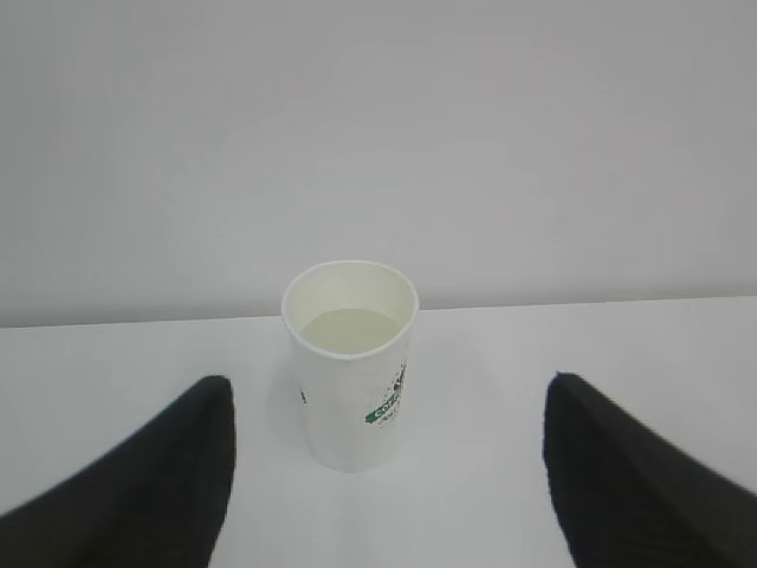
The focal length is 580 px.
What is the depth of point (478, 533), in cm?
34.2
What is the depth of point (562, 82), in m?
0.419
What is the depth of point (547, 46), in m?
0.402
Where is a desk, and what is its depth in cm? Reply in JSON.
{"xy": [591, 343], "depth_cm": 48.5}
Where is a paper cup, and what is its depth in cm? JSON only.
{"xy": [351, 361], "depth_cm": 29.9}
